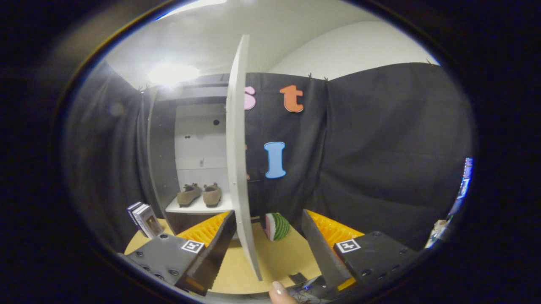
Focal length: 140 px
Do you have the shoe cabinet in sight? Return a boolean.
true

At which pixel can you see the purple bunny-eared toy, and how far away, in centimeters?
I can't find the purple bunny-eared toy in this picture.

